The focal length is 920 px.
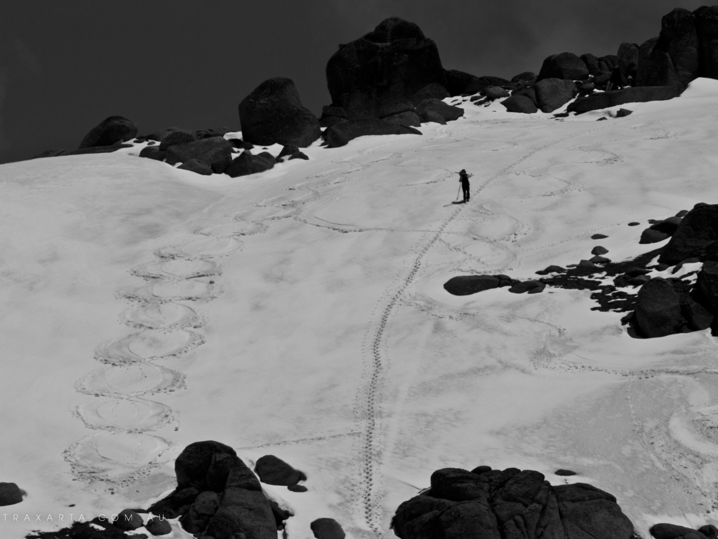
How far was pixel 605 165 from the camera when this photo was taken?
3625 centimetres

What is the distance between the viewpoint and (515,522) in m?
14.4

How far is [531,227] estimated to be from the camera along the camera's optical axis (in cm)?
3041

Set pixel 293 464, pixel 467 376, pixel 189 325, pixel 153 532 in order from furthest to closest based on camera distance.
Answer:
pixel 189 325 > pixel 467 376 > pixel 293 464 > pixel 153 532

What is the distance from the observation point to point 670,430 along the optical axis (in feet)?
59.2

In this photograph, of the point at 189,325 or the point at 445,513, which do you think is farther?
the point at 189,325

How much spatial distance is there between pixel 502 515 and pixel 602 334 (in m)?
8.76

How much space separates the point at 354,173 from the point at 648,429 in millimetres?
24216

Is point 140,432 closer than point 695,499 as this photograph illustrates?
No

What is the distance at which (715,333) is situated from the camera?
806 inches

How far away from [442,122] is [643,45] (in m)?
16.6

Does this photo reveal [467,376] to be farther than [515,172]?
No

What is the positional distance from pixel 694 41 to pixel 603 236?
1274 inches

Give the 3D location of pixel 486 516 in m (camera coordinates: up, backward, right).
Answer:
(-3.88, -14.45, 2.01)

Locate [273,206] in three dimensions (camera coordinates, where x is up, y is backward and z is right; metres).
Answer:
(2.46, -36.20, -3.36)

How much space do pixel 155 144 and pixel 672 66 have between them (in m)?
30.5

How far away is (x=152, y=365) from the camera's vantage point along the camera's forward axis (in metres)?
23.5

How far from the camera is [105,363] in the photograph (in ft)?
77.9

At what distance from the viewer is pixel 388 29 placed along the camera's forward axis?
63823mm

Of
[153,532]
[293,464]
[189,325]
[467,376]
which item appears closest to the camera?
[153,532]

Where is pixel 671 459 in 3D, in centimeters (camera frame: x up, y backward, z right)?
(-359, -1733, 592)

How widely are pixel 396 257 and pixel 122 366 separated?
9419mm

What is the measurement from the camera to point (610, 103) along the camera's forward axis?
5108 centimetres
